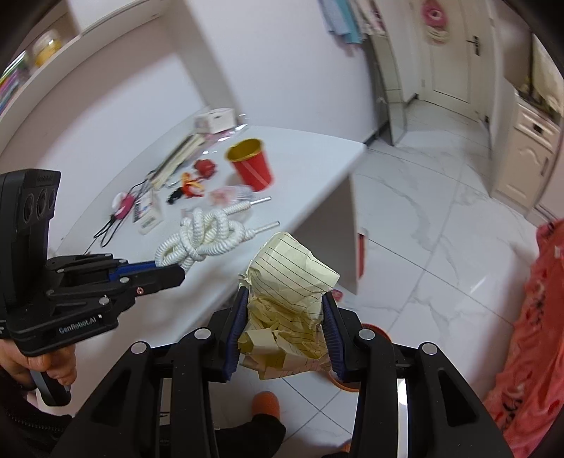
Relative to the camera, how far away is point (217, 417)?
72.6 centimetres

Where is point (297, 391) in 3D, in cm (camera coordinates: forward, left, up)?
(74.0, -6.9, -63.3)

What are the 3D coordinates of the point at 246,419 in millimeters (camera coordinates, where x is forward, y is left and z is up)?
(699, 150, -791)

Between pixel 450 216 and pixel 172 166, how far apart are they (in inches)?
54.08

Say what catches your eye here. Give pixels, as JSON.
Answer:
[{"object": "rope", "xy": [201, 236]}]

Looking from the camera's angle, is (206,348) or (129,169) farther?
(129,169)

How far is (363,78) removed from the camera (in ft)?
3.851

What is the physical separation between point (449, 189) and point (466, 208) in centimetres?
18.1

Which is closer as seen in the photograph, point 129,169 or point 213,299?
point 213,299

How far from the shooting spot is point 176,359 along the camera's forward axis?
0.061 meters

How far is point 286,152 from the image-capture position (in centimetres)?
43.9

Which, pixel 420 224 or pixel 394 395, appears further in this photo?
pixel 420 224

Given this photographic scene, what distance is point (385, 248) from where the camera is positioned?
40.15 inches

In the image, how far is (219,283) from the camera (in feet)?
0.944

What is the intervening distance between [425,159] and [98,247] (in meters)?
1.966

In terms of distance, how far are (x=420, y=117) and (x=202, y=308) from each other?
254.6 centimetres

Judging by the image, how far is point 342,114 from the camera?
1.203 meters

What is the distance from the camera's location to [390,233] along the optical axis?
1061mm
